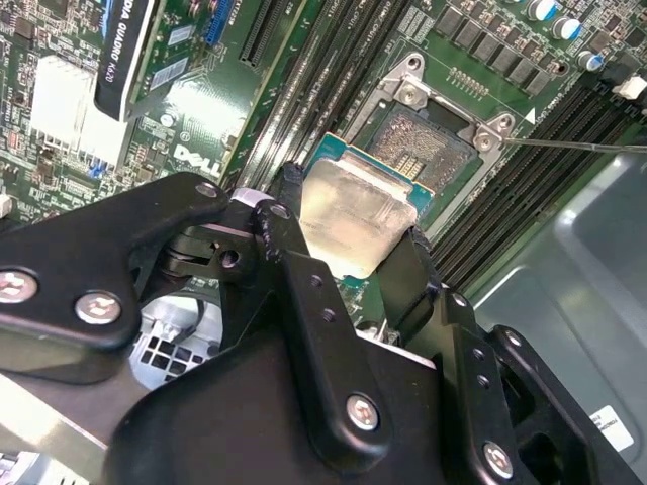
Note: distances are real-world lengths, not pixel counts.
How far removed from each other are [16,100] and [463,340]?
0.23 metres

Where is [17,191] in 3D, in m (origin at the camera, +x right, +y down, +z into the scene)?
(-0.176, -0.029, 0.230)

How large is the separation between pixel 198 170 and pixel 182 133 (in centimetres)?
2.1

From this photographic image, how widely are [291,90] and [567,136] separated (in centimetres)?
14.0

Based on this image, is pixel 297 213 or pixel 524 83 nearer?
pixel 297 213

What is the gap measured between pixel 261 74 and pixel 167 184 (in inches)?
4.49

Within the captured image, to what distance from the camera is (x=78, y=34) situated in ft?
0.60

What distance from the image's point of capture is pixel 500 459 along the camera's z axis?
67 millimetres

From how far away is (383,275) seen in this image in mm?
152

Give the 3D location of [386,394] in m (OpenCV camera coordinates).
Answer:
(0.012, 0.030, 0.077)

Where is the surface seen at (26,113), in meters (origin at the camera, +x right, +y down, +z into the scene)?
(-0.152, -0.065, 0.204)

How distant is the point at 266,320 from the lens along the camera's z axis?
90 mm

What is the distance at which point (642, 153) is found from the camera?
0.658 feet

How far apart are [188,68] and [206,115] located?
0.109 feet

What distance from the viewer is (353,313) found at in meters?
0.28

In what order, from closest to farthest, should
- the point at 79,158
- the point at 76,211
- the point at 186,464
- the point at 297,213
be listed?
the point at 186,464, the point at 76,211, the point at 297,213, the point at 79,158

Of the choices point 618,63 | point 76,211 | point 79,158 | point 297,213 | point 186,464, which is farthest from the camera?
point 79,158

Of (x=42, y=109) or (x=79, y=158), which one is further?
(x=79, y=158)

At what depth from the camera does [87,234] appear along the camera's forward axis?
2.79 inches

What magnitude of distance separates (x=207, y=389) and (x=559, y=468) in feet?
0.25

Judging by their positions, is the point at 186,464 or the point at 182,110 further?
the point at 182,110

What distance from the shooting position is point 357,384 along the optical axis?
0.215 feet

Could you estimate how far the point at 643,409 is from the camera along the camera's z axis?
151 millimetres
